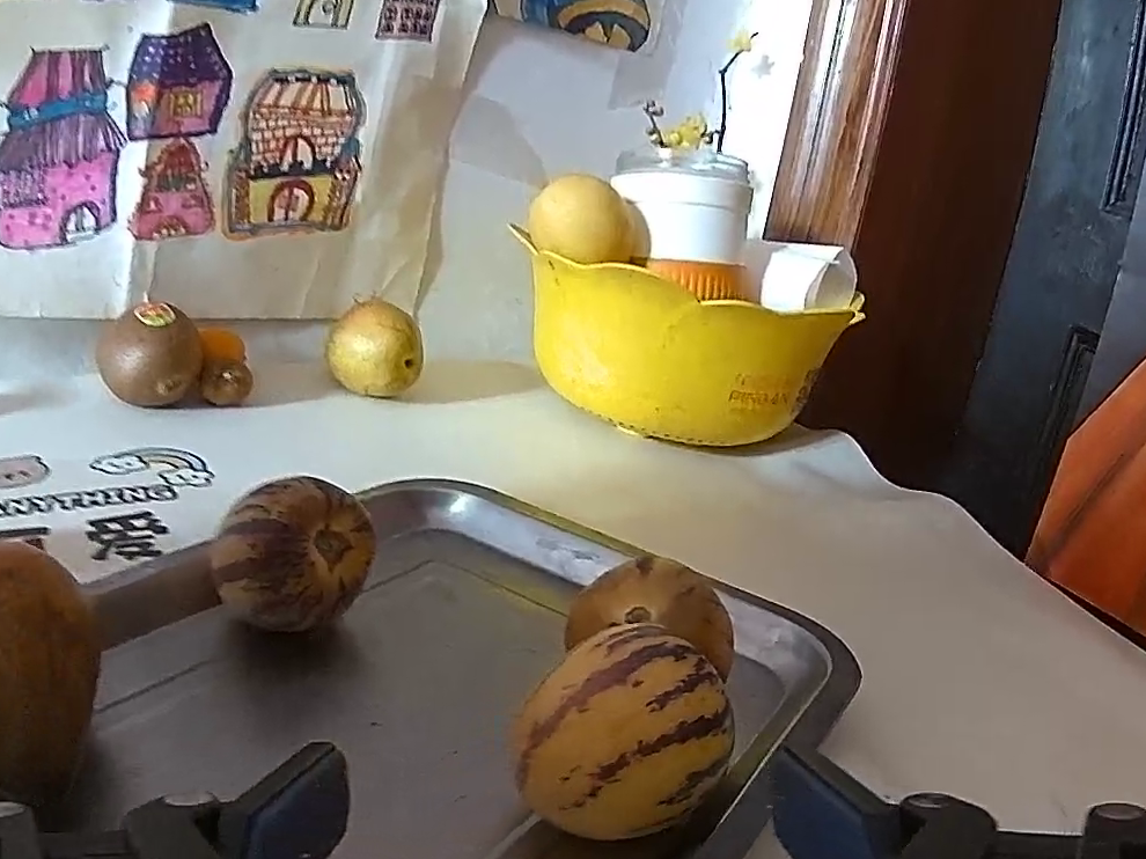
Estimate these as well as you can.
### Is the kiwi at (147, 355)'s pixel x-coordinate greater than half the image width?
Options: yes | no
no

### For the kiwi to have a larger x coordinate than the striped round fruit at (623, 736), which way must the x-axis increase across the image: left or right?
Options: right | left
left

